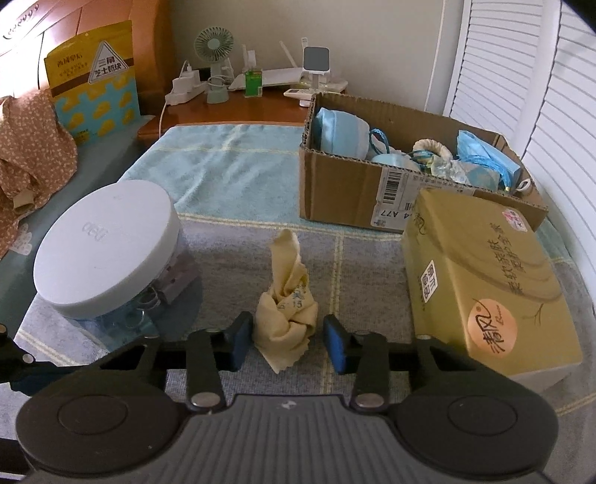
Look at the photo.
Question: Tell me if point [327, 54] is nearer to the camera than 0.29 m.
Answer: no

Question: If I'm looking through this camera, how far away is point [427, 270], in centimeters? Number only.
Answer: 15.1

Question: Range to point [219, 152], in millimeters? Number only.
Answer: 313

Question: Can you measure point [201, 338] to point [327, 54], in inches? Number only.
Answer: 27.0

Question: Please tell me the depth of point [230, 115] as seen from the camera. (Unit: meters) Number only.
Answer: 0.546

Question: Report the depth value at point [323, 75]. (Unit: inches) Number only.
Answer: 24.0

